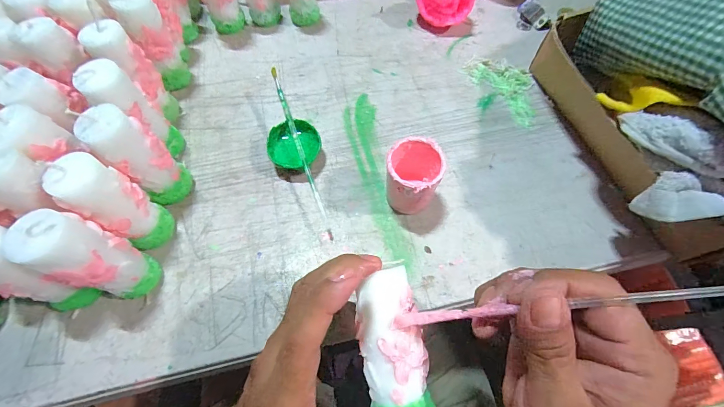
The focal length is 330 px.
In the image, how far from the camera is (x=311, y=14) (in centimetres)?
44.7

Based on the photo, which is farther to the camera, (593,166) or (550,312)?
(593,166)

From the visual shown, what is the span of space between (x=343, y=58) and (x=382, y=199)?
211 millimetres

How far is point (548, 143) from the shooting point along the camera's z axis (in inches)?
14.47

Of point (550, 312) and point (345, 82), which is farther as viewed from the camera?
point (345, 82)

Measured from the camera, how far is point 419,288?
0.301 metres

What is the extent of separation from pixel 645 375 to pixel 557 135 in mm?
281

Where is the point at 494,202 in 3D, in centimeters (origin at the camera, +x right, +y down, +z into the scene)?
(13.4, -0.1, 33.5)

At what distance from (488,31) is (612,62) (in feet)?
0.587

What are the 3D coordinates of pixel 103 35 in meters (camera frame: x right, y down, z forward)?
(-0.231, -0.150, 0.296)

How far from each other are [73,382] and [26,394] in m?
0.036

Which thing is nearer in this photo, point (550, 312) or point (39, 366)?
point (550, 312)

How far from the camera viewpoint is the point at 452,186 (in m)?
0.343

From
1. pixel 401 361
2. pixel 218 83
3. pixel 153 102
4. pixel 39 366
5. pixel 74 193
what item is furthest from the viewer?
pixel 218 83

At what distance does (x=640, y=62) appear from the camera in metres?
0.294

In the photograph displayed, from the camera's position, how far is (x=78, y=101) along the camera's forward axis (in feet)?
1.001

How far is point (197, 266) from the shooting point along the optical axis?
1.008 ft

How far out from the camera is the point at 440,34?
45.5 centimetres

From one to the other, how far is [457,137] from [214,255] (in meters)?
0.281

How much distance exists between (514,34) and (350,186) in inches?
12.76

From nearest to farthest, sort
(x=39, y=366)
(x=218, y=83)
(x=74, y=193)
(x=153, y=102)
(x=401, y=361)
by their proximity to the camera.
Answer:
1. (x=401, y=361)
2. (x=74, y=193)
3. (x=39, y=366)
4. (x=153, y=102)
5. (x=218, y=83)

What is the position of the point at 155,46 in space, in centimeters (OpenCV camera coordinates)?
(-22.1, -16.8, 35.5)

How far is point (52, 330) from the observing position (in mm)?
284
